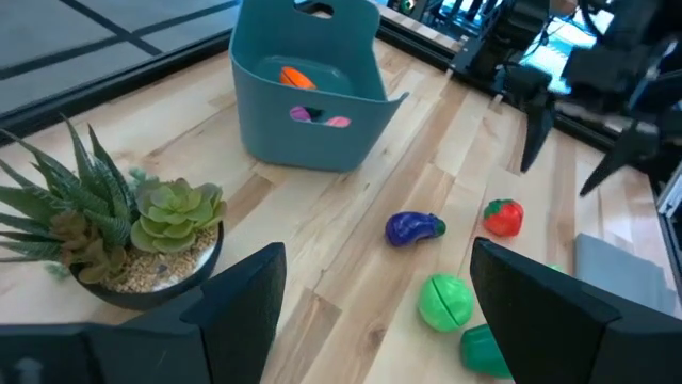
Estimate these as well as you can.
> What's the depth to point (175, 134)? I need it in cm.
40 cm
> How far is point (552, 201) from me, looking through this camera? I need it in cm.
51 cm
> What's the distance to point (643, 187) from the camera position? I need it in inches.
24 in
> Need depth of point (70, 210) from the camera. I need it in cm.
20 cm
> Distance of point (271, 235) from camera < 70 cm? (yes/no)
Yes
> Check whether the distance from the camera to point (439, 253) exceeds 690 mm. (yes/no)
No
